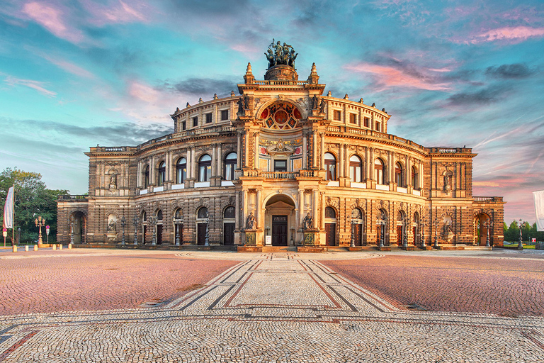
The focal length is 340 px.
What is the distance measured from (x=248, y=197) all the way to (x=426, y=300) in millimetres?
27375

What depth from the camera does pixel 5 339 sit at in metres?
7.02

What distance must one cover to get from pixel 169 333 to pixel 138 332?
73 centimetres

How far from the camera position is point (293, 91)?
39562 millimetres

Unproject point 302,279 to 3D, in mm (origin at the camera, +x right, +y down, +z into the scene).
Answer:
(1315, 4285, 14977)

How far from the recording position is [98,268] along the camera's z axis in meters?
19.2

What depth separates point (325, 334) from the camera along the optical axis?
24.1ft

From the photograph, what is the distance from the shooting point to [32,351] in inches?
252

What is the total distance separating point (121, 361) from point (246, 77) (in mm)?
37095

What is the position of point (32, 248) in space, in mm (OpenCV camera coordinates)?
(-34156, 9535, 48844)

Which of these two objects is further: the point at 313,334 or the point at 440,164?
the point at 440,164

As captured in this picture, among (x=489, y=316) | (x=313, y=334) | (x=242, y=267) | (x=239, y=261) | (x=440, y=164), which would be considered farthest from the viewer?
(x=440, y=164)

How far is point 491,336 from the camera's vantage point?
24.3 feet

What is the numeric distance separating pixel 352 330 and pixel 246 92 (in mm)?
34837

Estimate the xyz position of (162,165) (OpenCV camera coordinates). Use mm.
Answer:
(-16098, -2344, 50438)

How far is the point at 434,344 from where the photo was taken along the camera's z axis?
22.6ft

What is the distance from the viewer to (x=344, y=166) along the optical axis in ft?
144

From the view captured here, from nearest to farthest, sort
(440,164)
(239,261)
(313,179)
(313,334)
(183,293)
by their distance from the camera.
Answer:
(313,334)
(183,293)
(239,261)
(313,179)
(440,164)

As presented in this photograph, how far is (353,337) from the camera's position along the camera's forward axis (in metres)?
7.23

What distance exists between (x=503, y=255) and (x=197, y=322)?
36197 mm

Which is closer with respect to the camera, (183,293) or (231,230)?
(183,293)

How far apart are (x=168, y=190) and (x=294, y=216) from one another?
18187 millimetres

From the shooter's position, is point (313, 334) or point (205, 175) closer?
point (313, 334)
